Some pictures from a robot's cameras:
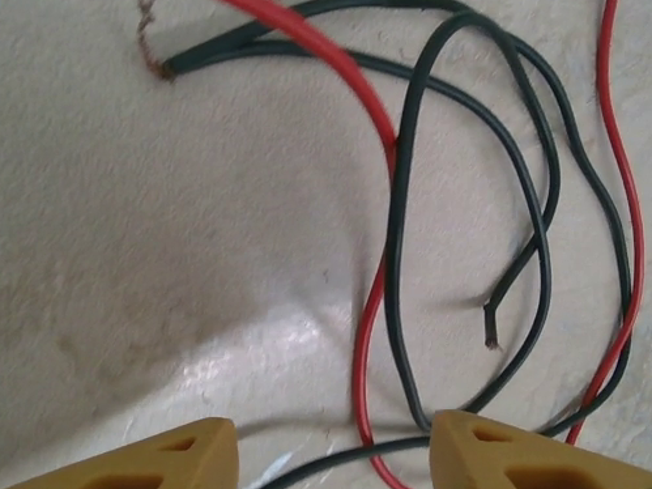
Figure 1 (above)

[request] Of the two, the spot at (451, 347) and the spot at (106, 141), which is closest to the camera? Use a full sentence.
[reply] Of the two, the spot at (451, 347) and the spot at (106, 141), the one nearest the camera is the spot at (106, 141).
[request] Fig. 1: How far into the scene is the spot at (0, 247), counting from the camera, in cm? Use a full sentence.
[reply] From where the picture was taken, the spot at (0, 247) is about 8.9 cm away.
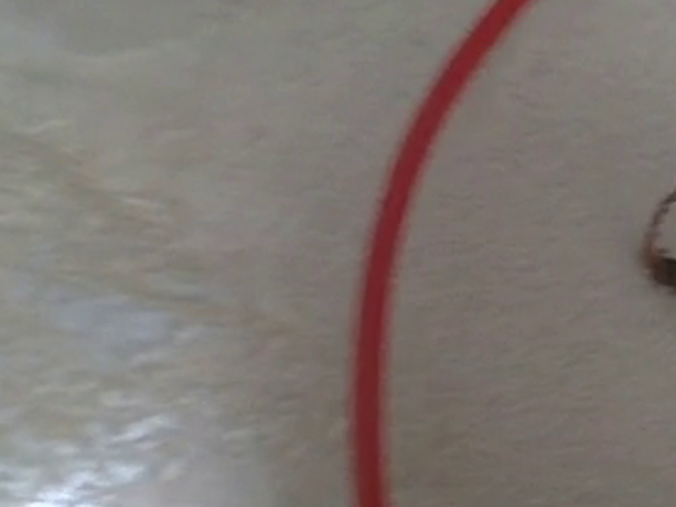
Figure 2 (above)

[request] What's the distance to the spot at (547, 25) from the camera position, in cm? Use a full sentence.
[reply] The image puts the spot at (547, 25) at a depth of 11.3 cm.
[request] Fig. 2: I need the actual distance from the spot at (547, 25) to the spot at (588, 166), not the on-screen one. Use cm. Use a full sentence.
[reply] The estimated distance from the spot at (588, 166) to the spot at (547, 25) is 1.7 cm.
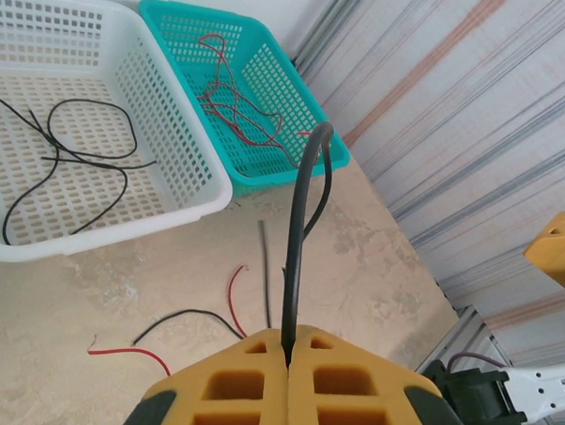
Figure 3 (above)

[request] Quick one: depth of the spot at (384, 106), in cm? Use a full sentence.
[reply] The distance from the camera to the spot at (384, 106) is 83.7 cm.
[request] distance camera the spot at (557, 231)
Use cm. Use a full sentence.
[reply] Seen from the camera, the spot at (557, 231) lies at a depth of 21.2 cm.
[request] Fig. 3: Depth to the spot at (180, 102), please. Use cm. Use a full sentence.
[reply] The range from the camera to the spot at (180, 102) is 48.5 cm.
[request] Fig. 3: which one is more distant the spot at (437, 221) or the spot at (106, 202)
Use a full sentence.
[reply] Out of the spot at (437, 221) and the spot at (106, 202), the one further from the camera is the spot at (437, 221).
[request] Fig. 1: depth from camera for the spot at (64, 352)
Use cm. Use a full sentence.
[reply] The distance between the lens and the spot at (64, 352) is 9.8 cm.
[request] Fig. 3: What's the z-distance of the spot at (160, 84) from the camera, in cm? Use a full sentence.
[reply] The spot at (160, 84) has a depth from the camera of 50.6 cm.
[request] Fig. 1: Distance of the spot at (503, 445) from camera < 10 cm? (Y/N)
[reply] Y
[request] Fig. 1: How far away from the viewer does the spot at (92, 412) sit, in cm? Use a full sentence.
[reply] From where the picture was taken, the spot at (92, 412) is about 10.2 cm away.
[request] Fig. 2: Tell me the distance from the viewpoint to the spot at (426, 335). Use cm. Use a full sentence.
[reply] Relative to the camera, the spot at (426, 335) sits at a depth of 11.7 cm.
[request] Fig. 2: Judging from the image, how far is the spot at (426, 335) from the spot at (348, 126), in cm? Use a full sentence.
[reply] The Euclidean distance from the spot at (426, 335) to the spot at (348, 126) measures 2.7 cm.
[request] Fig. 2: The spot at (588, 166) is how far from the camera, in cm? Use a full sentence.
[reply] The depth at the spot at (588, 166) is 11.3 cm.
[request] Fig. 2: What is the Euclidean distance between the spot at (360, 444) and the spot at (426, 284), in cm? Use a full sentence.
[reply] The distance from the spot at (360, 444) to the spot at (426, 284) is 2.1 cm.
